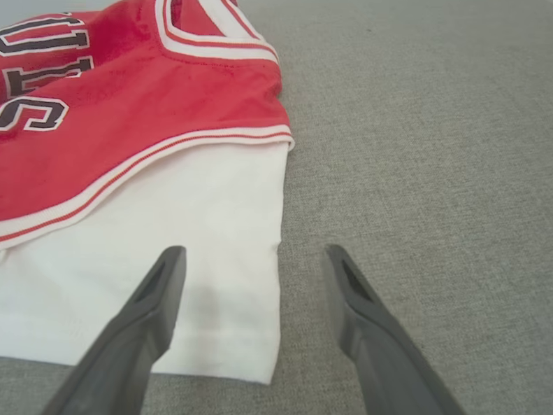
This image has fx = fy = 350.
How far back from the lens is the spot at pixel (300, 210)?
0.153 meters
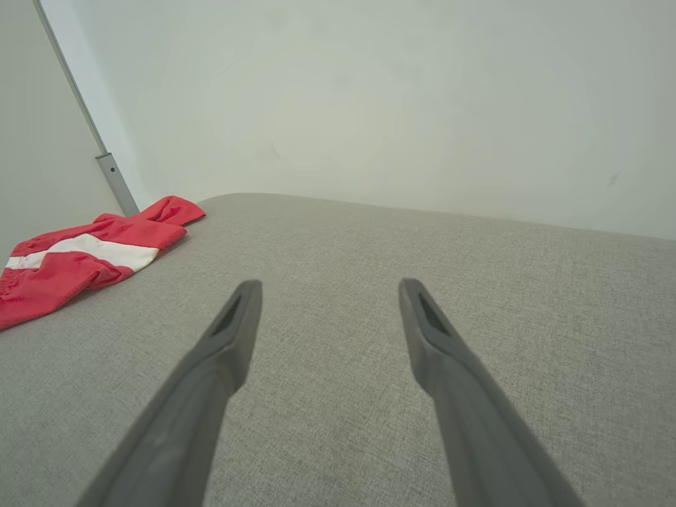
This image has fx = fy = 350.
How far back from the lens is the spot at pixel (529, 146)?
0.445 meters
